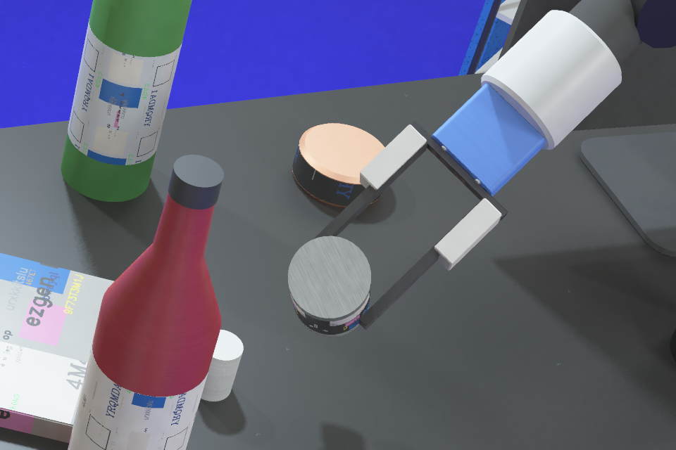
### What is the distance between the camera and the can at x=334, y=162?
148 centimetres

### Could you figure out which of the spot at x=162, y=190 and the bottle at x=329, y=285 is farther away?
the spot at x=162, y=190

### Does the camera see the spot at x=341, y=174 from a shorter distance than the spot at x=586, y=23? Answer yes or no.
no

